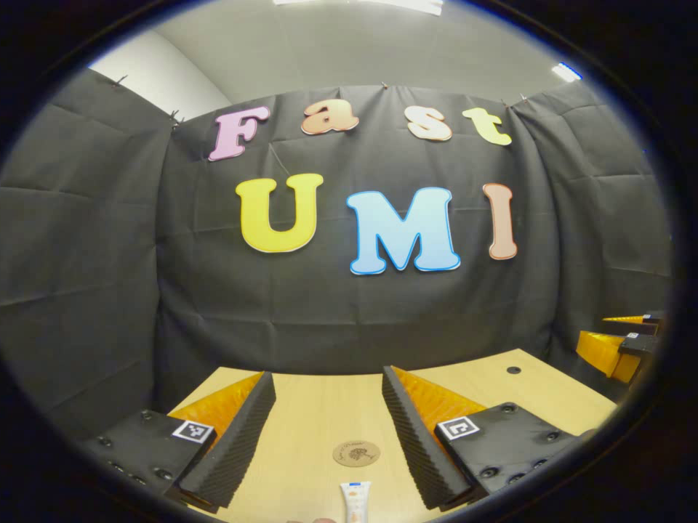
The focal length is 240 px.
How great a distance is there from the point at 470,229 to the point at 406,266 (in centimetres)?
32.6

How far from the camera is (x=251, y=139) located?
2.954 ft

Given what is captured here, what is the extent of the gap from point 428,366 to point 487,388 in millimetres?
342

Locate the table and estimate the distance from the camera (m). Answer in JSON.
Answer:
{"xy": [312, 407], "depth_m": 0.491}

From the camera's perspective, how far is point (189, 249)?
2.736 ft

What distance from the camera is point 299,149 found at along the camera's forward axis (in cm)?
91.3

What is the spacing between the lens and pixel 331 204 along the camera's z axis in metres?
0.892

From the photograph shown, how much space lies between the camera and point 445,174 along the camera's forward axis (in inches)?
34.61

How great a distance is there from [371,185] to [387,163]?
145 millimetres

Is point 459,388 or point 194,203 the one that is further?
point 194,203

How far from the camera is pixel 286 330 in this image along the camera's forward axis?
0.833 metres

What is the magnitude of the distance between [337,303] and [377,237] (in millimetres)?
320

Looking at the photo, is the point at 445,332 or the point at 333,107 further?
the point at 333,107

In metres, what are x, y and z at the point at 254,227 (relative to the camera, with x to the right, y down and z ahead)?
(-0.379, -0.157, 0.869)

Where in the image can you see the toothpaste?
(355,501)

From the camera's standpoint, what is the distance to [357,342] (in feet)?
2.733

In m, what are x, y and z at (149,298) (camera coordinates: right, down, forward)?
(-0.855, 0.182, 0.707)

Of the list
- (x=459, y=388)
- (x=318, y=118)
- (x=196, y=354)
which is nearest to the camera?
(x=459, y=388)

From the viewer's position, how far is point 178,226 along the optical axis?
835mm
